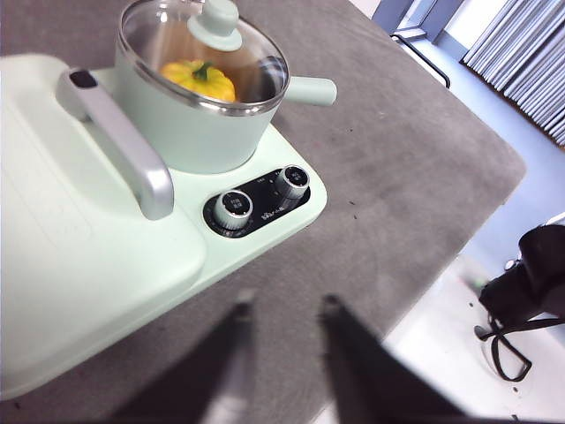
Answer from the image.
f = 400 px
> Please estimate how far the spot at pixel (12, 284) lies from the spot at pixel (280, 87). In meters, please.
Estimated: 0.266 m.
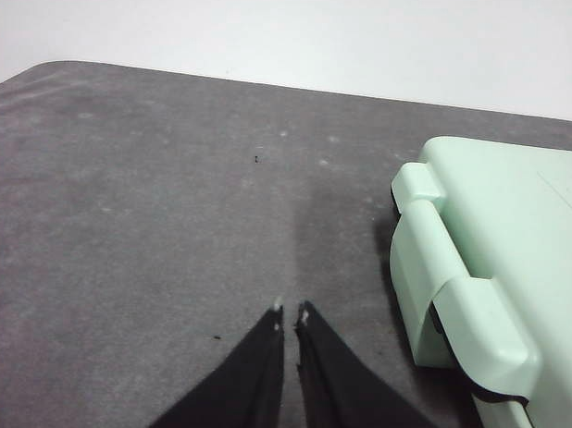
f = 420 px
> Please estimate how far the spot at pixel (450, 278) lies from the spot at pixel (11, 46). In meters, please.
Estimated: 0.744 m.
